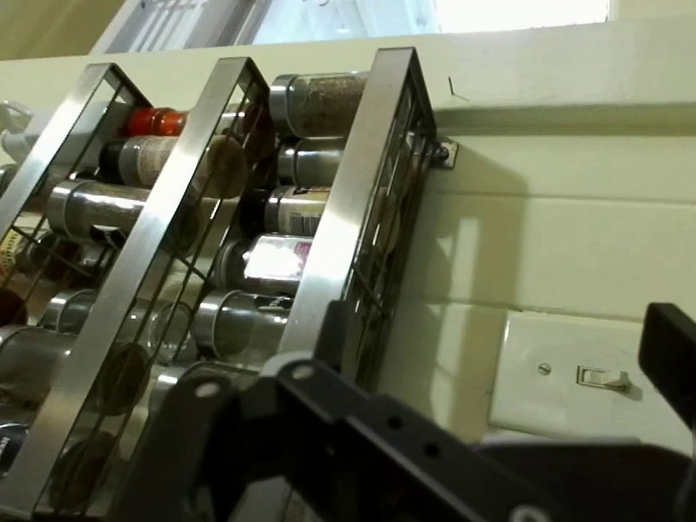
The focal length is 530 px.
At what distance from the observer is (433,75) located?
415 mm

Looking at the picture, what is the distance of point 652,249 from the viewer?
0.313 m

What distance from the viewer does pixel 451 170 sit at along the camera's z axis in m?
0.387

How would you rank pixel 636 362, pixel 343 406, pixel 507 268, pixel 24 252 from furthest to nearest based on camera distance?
pixel 24 252 → pixel 507 268 → pixel 636 362 → pixel 343 406

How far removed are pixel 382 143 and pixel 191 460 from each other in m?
0.241

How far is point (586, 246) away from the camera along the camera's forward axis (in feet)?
1.074

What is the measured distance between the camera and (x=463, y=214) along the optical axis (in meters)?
0.366

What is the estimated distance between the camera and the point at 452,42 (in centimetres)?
42.9

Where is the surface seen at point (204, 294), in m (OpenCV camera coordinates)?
(-0.091, 0.022, 0.351)

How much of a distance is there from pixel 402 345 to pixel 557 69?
0.762 feet

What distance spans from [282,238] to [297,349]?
0.098 metres

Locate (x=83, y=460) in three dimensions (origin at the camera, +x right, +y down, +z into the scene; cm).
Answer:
(-13.0, 9.8, 27.5)

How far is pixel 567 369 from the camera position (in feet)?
0.959

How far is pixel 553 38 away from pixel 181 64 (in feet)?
1.229

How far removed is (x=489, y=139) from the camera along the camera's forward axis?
1.281 feet

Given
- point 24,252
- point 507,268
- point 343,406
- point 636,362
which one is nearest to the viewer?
point 343,406

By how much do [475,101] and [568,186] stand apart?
93mm

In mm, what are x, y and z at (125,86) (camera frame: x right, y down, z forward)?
(-177, -140, 445)

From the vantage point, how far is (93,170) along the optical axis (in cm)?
42.4

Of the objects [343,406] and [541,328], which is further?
[541,328]

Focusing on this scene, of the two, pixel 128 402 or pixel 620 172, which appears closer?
pixel 128 402

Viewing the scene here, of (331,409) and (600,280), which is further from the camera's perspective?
(600,280)

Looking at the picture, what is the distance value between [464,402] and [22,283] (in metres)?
0.316
